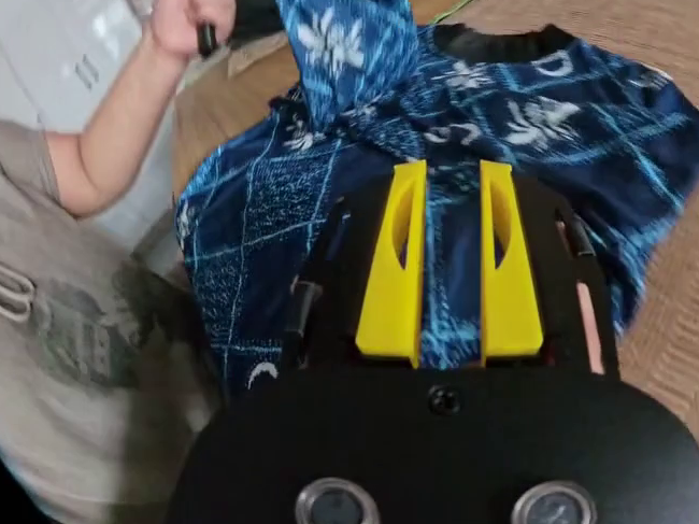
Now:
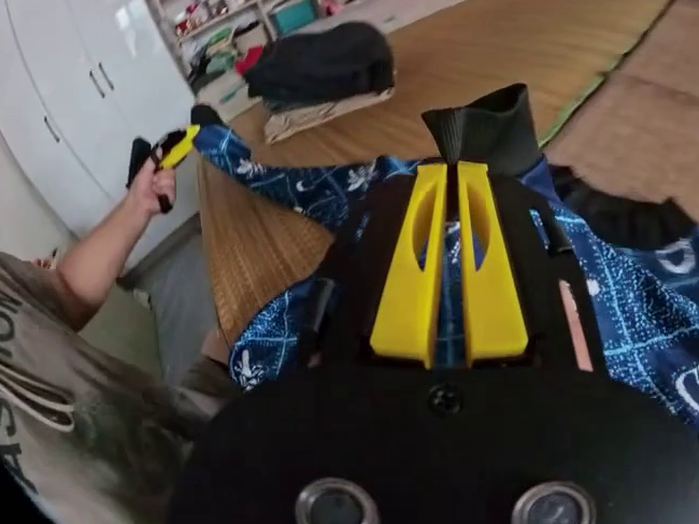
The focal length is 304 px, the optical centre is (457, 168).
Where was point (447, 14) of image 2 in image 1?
out of view
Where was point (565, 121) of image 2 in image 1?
[469, 0]
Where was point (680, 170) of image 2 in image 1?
[578, 17]
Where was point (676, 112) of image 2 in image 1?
out of view
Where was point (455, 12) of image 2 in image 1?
out of view
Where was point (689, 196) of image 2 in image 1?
[585, 32]
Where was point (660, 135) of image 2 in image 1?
out of view
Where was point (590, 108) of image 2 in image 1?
out of view
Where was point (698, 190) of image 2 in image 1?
[596, 28]
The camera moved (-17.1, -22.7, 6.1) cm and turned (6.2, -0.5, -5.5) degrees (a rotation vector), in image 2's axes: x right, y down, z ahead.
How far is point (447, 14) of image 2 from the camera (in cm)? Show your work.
Same point in image 1: out of view, so can't triangulate
Estimated depth ≈ 158.1 cm
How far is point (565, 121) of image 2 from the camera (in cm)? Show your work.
Same point in image 1: (469, 0)
Lens distortion: too large to triangulate
Estimated depth ≈ 69.1 cm
